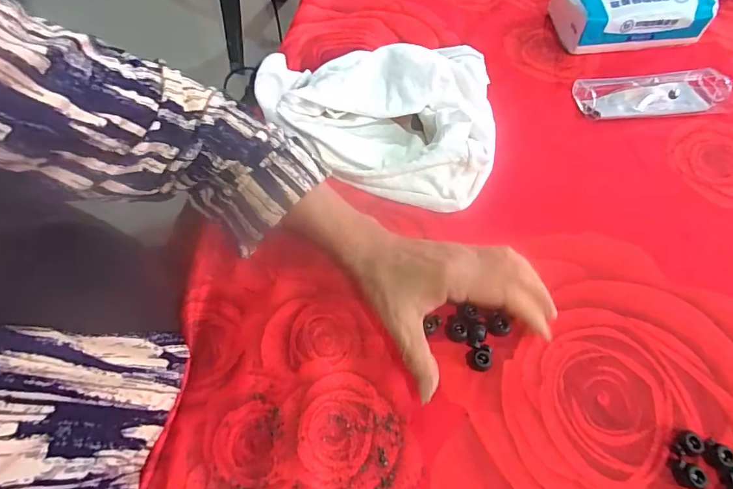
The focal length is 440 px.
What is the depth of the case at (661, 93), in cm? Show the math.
Edges: (574, 101), (732, 87)
Real size ~ 16.7 cm
Size in the image = sqrt((732 - 574)**2 + (101 - 87)**2) = 159 px
Depth = focal length * real size / size in the image = 440 * 16.7 / 159 = 46.2 cm
